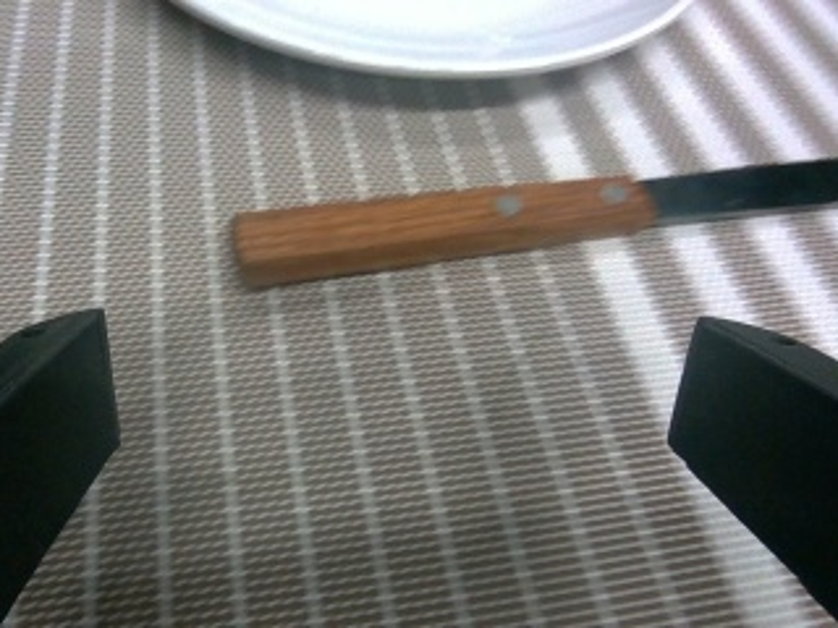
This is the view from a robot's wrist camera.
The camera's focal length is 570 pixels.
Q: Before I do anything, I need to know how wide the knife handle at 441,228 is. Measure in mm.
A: The knife handle at 441,228: about 15 millimeters.
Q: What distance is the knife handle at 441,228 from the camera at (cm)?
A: Estimated at 12.8 centimeters.
